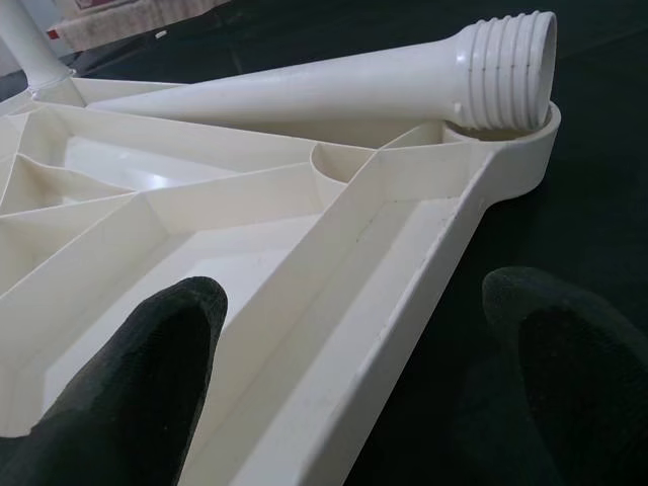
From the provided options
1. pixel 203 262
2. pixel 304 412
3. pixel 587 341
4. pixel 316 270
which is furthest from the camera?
pixel 203 262

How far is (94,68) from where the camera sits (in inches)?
23.08

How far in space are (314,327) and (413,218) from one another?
0.254 feet

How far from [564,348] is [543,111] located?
0.508 feet

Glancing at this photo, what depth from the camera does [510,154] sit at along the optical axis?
195mm

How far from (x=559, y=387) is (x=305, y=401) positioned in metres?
0.101

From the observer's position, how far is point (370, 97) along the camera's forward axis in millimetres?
220

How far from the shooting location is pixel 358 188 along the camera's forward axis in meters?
0.205

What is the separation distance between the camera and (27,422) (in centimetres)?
17.7

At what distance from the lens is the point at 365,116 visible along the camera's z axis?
0.229 meters

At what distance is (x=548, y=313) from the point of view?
76 mm

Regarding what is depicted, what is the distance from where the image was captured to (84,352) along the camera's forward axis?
207 mm

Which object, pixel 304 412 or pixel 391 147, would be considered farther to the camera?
pixel 391 147

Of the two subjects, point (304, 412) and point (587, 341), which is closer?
point (587, 341)

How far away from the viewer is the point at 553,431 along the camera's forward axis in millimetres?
75

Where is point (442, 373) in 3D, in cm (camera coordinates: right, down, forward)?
(4.7, 5.2, 16.3)

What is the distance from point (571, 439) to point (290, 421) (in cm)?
10.2

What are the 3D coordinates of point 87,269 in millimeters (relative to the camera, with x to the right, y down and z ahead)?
(-130, 15, 225)

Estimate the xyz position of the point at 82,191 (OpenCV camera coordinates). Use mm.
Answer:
(-181, -38, 305)

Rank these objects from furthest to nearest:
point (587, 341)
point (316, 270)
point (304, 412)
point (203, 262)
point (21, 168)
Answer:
point (21, 168), point (203, 262), point (316, 270), point (304, 412), point (587, 341)

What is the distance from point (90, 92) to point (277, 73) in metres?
0.289

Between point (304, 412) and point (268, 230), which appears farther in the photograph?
point (268, 230)

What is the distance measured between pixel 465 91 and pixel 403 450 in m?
0.154
